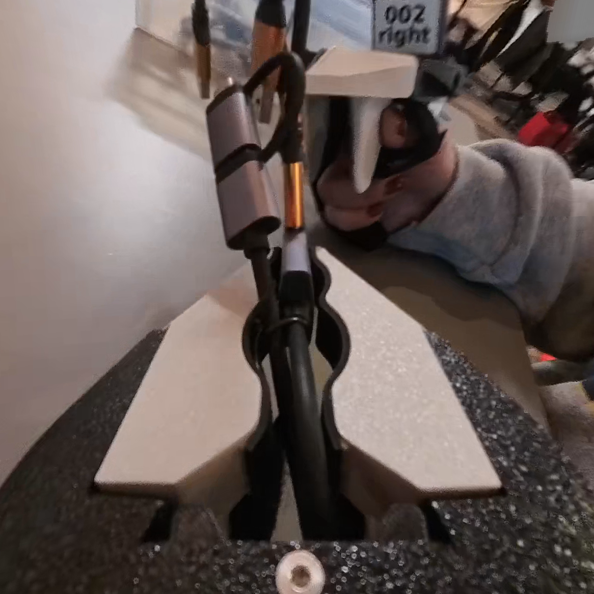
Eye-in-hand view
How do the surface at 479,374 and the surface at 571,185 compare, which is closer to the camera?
surface at 479,374
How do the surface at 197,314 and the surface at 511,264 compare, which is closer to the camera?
surface at 197,314
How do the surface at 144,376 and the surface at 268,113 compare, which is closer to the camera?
surface at 144,376
